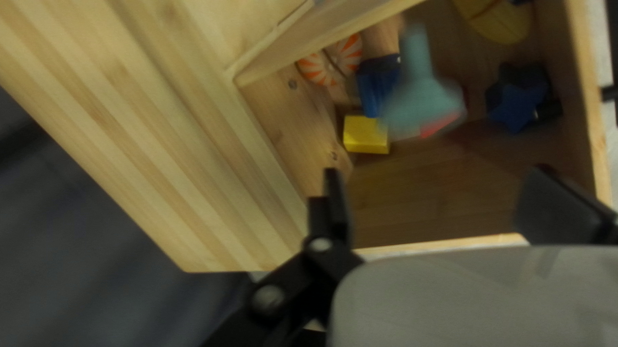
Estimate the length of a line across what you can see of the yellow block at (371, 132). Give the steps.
Actual size ≈ 4.1 cm
Edges: (342, 131), (388, 133)
Apparent size = √((388 − 342)² + (133 − 131)²) = 46 px
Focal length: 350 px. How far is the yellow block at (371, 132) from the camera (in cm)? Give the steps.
Depth = focal length × actual size ÷ apparent size = 350 × 4.1 ÷ 46 = 31.2 cm
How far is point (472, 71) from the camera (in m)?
0.288
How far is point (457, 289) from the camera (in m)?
0.074
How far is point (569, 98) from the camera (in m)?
0.186
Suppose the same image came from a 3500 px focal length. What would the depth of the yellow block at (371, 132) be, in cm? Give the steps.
Depth = focal length × actual size ÷ apparent size = 3500 × 4.1 ÷ 46 = 312.0 cm
